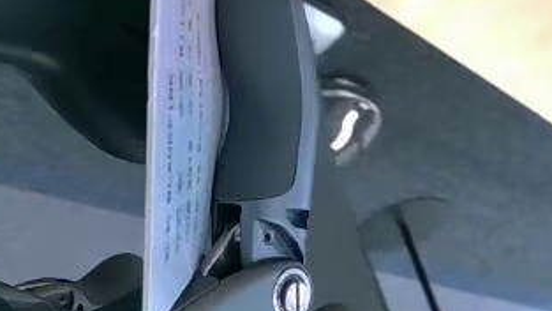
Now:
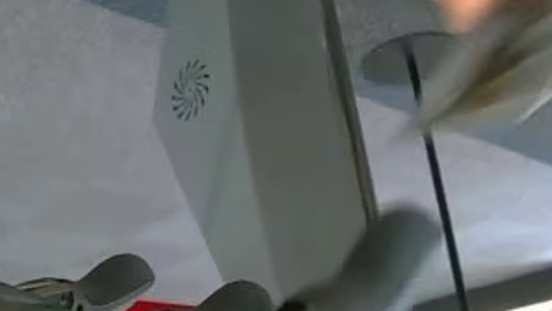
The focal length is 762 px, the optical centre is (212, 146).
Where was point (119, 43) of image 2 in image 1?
[115, 238]
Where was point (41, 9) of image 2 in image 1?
[38, 214]
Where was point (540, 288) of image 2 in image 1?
out of view
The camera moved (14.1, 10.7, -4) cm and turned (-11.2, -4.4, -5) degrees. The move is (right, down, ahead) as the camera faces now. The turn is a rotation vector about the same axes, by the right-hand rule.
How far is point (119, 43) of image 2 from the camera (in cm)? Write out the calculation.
Same point in image 1: (115, 238)
Lens distortion: small
Without the rotation = (115, 238) rotated by (11.2, 4.4, 5) degrees = (173, 82)
Shift in x = 173 - 119 = 54 px
Pixels from centre = 173 - 212 = -39 px
Depth = (focal length · move right - pixels from centre · move ahead) / shift = (762 · 14.1 - (-39) · (-4)) / 54 = (10744.2 - 156) / 54 = 10588.2 / 54 = 196.1 cm
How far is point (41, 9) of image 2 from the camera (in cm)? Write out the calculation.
Same point in image 1: (38, 214)
Lens distortion: small
Without the rotation = (38, 214) rotated by (11.2, 4.4, 5) degrees = (100, 52)
Shift in x = 100 - 41 = 59 px
Pixels from centre = 100 - 212 = -112 px
Depth = (focal length · move right - pixels from centre · move ahead) / shift = (762 · 14.1 - (-112) · (-4)) / 59 = (10744.2 - 448) / 59 = 10296.2 / 59 = 174.5 cm
